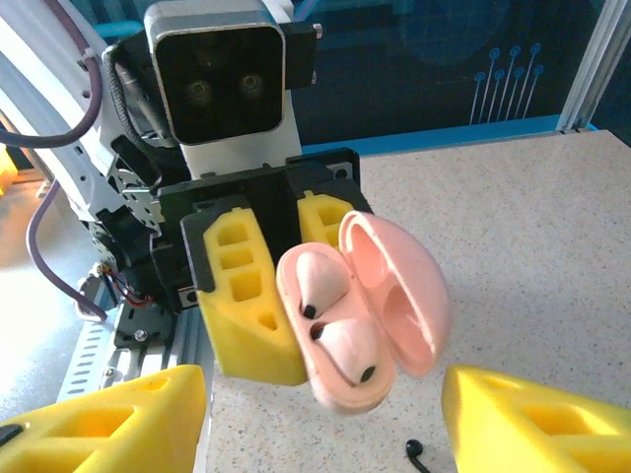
Input: Judging by true size rather than image size, which is smaller: the charging case at [397, 290] or the earbud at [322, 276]?
Output: The earbud.
Input: The charging case at [397, 290] needs to end up where the earbud at [322, 276] is; how far left/right, up/down and forward/back should it go by the camera's axes? Answer in mm. A rough figure will do.
Output: Left: 19 mm, then up: 3 mm, then forward: 6 mm.
